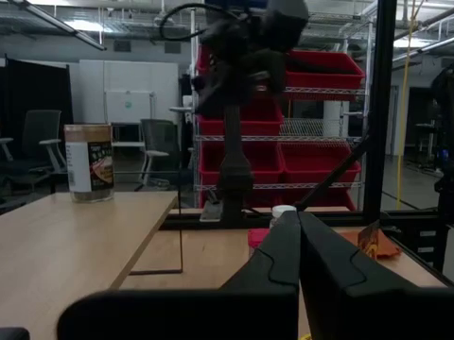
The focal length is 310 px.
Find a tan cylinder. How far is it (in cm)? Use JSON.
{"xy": [86, 137], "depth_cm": 41.7}
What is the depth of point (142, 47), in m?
4.616
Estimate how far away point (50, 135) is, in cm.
347.0
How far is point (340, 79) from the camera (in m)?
2.084
